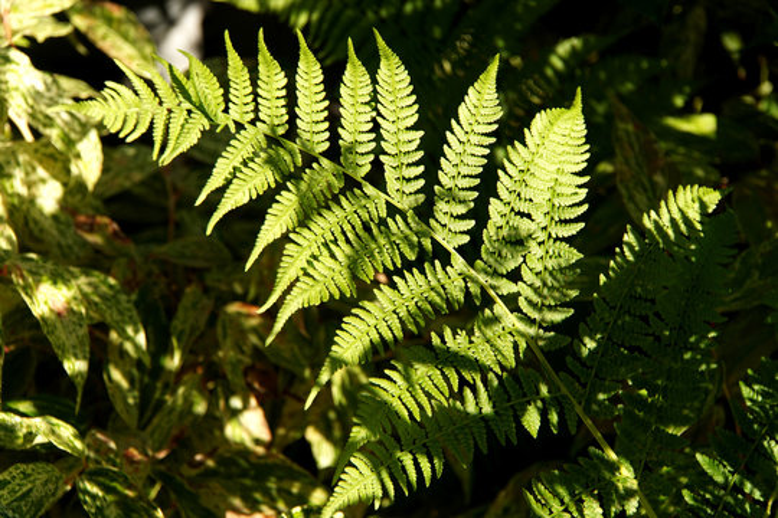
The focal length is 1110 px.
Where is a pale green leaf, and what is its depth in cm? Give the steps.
Pixel: (56, 312)
Endpoints: (29, 256), (79, 402)
Span in pixels = sqrt((79 - 29)^2 + (402 - 256)^2) = 154 px
Physical span ≈ 8.4 cm
Depth = focal length * physical span / span in pixels = 1110 * 8.4 / 154 = 60.5 cm
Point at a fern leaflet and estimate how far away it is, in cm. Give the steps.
Pixel: (466, 158)
Endpoints: (445, 241), (494, 58)
Span in pixels = sqrt((494 - 445)^2 + (241 - 58)^2) = 189 px
Physical span ≈ 9.1 cm
Depth = focal length * physical span / span in pixels = 1110 * 9.1 / 189 = 53.4 cm
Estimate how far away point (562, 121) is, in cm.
52.0
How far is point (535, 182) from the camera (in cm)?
52.5
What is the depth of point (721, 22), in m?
0.77
